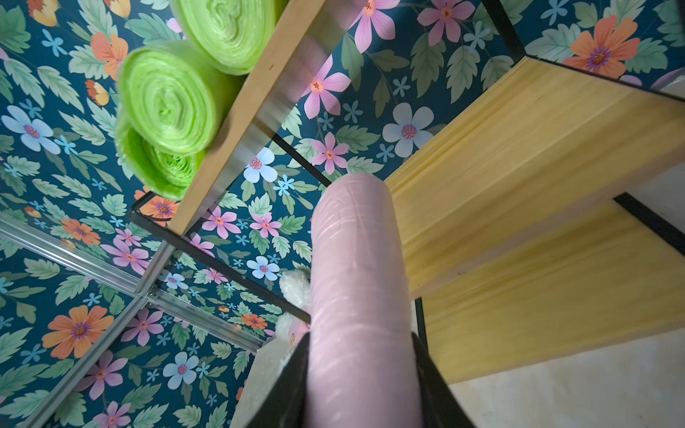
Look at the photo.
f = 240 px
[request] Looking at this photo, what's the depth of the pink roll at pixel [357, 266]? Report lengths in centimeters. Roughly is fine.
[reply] That's 9 cm.
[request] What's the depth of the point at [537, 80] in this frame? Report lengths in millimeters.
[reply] Somewhere near 226 mm.
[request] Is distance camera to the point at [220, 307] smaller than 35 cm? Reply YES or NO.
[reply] NO.
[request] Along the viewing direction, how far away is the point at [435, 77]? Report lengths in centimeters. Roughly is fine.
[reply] It's 36 cm away.
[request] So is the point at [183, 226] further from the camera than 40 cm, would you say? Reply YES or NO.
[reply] NO.
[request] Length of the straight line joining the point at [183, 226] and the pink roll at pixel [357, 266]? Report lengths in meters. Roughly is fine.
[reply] That's roughly 0.15 m.
